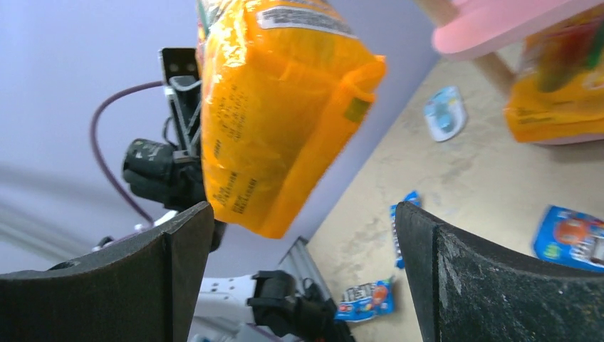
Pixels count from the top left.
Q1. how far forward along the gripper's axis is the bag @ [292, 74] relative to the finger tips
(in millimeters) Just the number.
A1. 38

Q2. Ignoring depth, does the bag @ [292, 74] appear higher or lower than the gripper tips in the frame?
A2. higher

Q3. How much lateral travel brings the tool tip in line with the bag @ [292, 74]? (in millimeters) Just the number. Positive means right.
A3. -5

